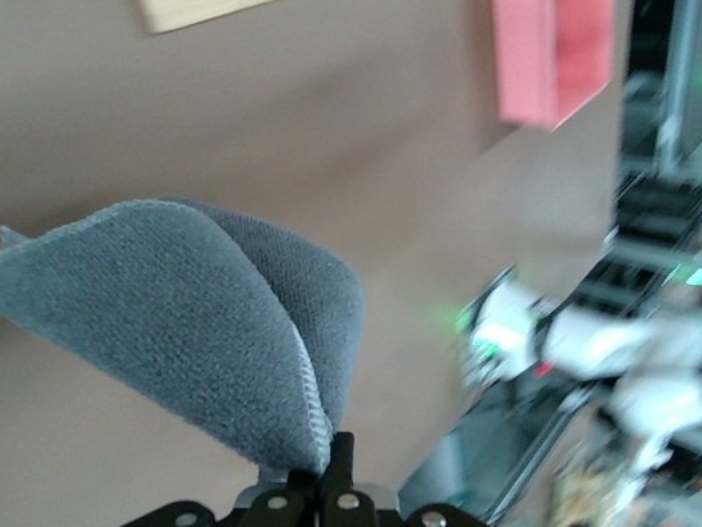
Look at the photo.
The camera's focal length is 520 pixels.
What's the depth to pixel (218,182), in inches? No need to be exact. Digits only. 22
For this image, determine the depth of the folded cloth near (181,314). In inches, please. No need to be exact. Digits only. 5
